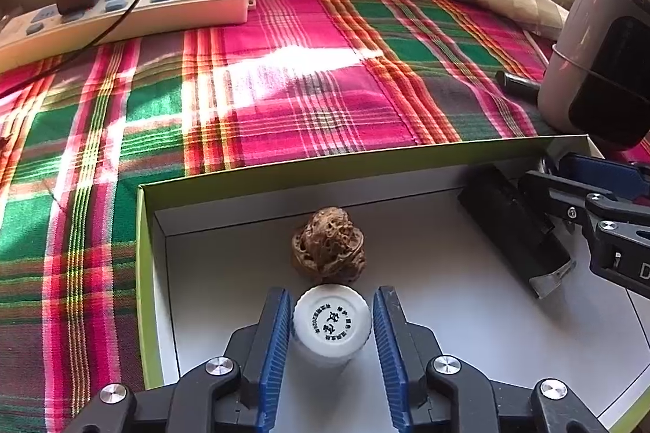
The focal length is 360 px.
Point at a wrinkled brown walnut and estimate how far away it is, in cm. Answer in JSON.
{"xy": [329, 245], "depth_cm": 12.0}
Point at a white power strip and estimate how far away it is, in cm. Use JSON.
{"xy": [195, 12], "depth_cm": 23.6}
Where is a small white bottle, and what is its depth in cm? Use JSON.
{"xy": [331, 324], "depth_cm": 11.2}
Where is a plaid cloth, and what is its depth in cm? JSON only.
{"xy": [307, 91], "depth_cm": 20.9}
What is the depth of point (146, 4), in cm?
22.1
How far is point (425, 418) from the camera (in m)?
0.065
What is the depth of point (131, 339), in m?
0.116
